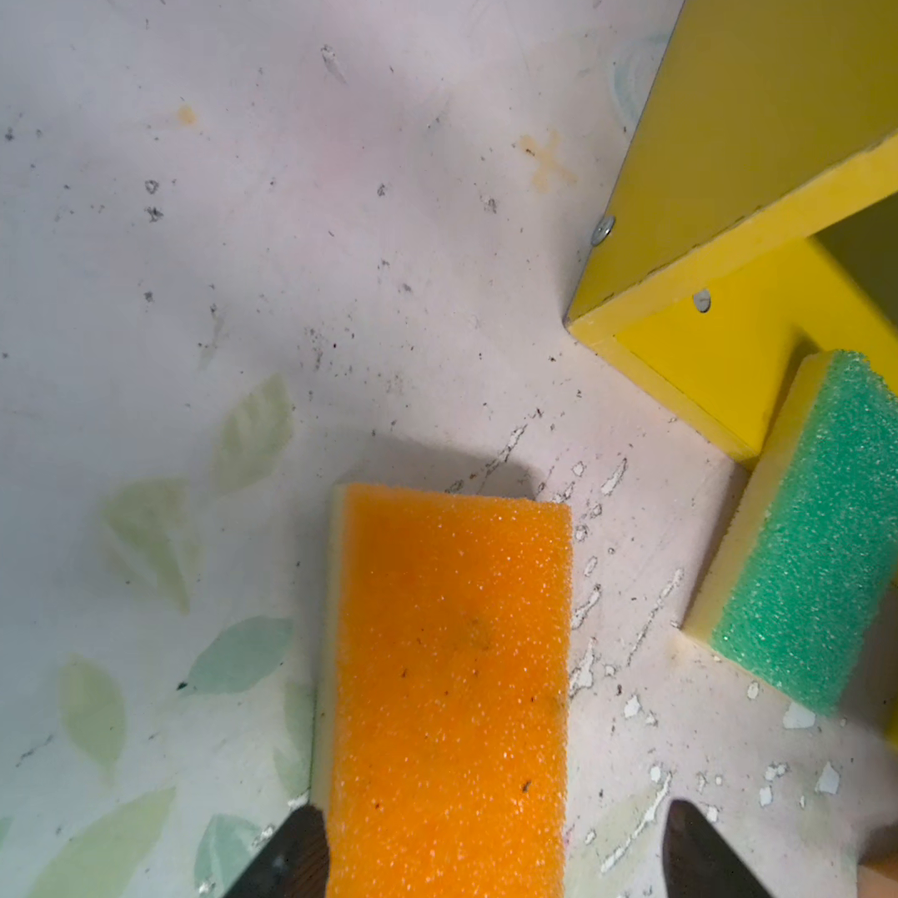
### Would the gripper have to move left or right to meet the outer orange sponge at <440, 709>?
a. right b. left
b.

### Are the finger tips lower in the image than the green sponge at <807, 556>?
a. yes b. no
a.

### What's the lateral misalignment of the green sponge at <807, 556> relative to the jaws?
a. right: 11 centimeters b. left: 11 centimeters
a.

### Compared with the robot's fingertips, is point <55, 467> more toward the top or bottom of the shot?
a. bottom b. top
b.

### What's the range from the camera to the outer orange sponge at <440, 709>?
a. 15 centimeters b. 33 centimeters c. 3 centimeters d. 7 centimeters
a.

